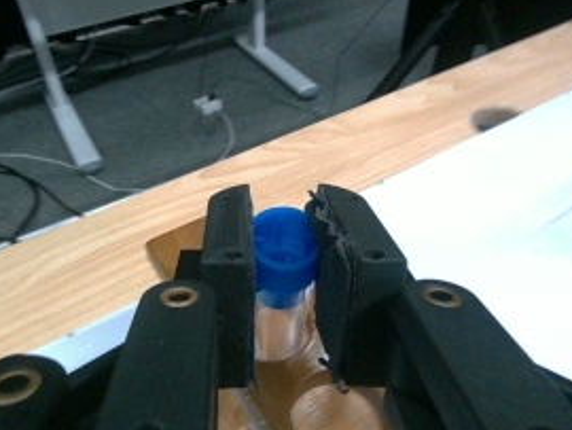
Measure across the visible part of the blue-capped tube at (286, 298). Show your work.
Physical span: about 3.2 cm
Opposite edges: (286, 208), (286, 356)
Apparent span = 356 - 208 = 148 px
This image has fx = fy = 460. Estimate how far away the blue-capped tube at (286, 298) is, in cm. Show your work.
Depth = focal length * physical span / apparent span = 460 * 3.2 / 148 = 9.9 cm
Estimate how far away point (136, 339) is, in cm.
6.1
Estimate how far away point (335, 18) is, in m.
1.981
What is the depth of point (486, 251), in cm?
24.9
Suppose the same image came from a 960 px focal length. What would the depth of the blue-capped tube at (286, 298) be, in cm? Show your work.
Depth = focal length * physical span / apparent span = 960 * 3.2 / 148 = 20.8 cm
